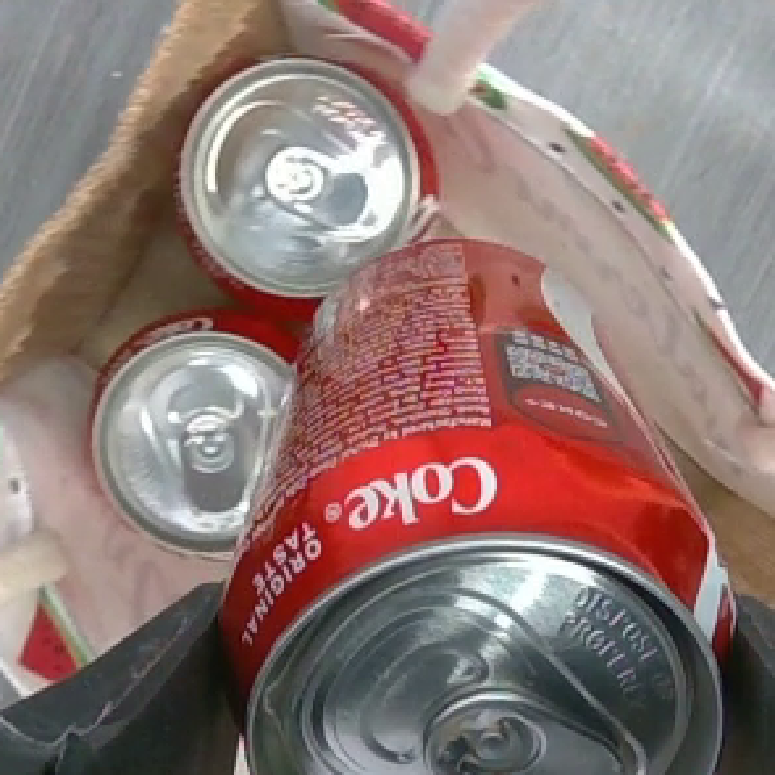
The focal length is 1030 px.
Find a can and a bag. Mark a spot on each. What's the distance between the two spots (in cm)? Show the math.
Can: at (476, 618), depth ≈ 11.3 cm
Bag: at (529, 179), depth ≈ 24.1 cm
Offset across the image ≈ 8.8 cm
Depth offset = 24.1 - 11.3 = 12.8 cm
Distance = √(offset across the image² + depth offset²) = √(8.8² + 12.8²) = 15.5 cm
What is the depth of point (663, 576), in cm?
11.5
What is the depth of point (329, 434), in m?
0.127
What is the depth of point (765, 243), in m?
0.363
